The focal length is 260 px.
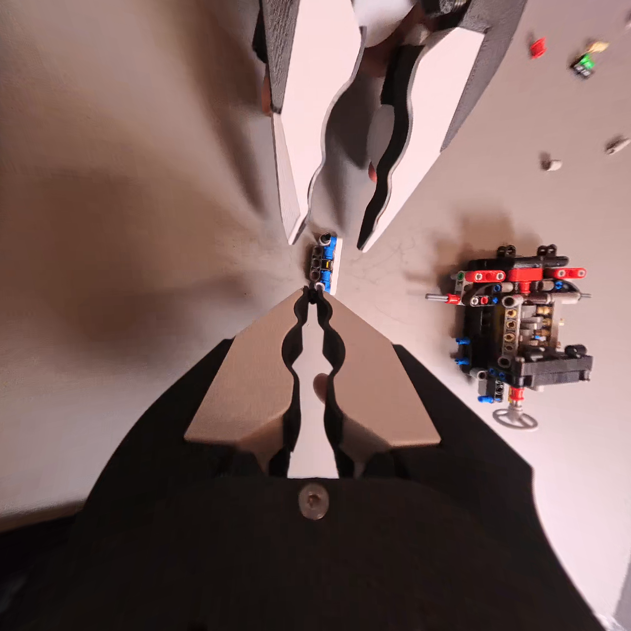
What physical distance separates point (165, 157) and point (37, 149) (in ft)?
0.223

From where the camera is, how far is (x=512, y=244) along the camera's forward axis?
0.669 feet

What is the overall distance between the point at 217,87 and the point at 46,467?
0.863 feet

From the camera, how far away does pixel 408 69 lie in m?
0.109

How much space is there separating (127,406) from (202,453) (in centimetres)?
15.2

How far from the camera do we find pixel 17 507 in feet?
0.558

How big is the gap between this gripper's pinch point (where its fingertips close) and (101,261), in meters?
0.133

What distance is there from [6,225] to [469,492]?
0.248 metres

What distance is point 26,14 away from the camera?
14.4cm

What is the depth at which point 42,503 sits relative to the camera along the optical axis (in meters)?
0.172

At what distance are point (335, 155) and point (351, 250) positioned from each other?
6.3 centimetres

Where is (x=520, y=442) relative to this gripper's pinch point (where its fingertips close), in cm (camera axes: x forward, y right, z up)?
(7.3, 17.4, -12.2)

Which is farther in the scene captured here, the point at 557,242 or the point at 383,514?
the point at 557,242

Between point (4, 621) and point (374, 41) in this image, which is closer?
point (374, 41)

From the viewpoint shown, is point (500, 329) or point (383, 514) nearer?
point (383, 514)

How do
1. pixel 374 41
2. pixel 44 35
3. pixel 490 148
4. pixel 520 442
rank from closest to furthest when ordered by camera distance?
pixel 374 41 < pixel 44 35 < pixel 490 148 < pixel 520 442

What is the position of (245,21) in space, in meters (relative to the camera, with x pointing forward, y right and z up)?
(0.161, -0.042, 0.178)

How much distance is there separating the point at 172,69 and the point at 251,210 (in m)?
0.090

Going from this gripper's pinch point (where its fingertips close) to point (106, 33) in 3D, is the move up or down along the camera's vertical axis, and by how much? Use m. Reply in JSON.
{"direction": "up", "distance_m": 0.146}

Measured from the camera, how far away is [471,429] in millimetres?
67

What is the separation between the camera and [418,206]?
19.0 cm

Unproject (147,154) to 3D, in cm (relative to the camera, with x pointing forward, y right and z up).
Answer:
(16.0, -10.2, 9.7)

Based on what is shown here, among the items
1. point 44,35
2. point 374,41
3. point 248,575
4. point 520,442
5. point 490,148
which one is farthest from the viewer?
point 520,442

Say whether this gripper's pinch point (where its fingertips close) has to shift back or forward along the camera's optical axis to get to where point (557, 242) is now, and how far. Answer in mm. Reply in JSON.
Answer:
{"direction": "forward", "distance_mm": 57}

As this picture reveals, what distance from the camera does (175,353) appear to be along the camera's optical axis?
0.574ft

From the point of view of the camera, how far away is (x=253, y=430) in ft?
0.216

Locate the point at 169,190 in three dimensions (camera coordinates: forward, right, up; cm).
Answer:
(16.4, -9.1, 7.8)
